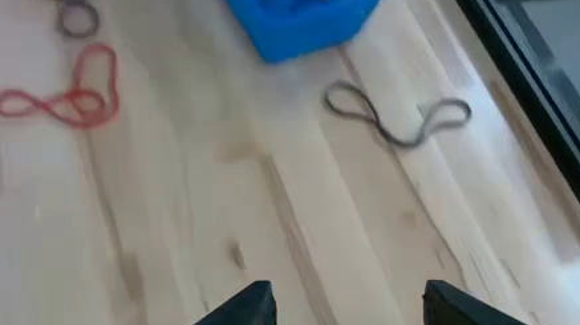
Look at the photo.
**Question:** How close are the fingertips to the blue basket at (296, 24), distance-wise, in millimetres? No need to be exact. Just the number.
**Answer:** 262

